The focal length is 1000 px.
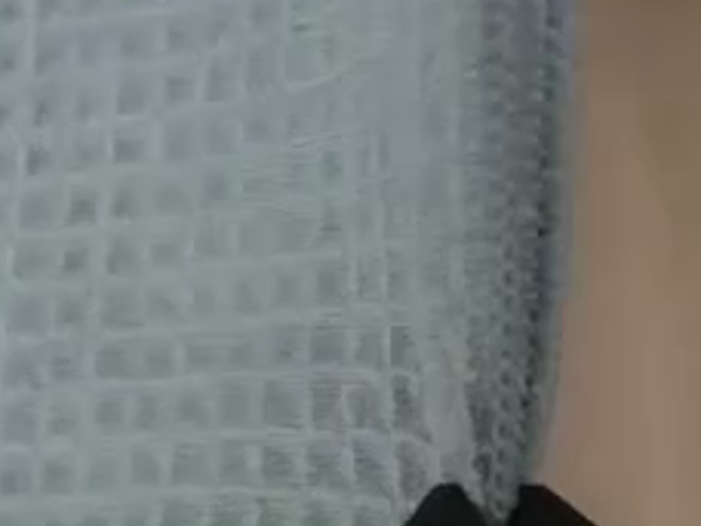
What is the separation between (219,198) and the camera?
14.6 centimetres

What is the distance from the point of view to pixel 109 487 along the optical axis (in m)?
0.14

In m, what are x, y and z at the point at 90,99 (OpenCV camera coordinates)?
(-0.037, -0.023, 0.149)

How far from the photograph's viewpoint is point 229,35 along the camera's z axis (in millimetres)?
152

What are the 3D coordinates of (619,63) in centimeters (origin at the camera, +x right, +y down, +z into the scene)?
(4.2, -3.1, 15.7)

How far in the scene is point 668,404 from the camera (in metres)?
0.15

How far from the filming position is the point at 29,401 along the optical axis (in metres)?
0.14

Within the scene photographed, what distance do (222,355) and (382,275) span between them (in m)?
0.03

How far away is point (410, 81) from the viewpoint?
0.15 metres

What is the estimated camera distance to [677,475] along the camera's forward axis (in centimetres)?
14.3

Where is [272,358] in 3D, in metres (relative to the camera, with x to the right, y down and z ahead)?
(-0.011, 0.014, 0.139)

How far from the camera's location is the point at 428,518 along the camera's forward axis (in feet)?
0.30

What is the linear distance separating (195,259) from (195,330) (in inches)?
0.40

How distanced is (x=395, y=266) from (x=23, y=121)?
0.06m

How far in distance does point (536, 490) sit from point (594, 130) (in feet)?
0.23

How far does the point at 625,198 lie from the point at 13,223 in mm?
90

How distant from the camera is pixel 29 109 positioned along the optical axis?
148 mm
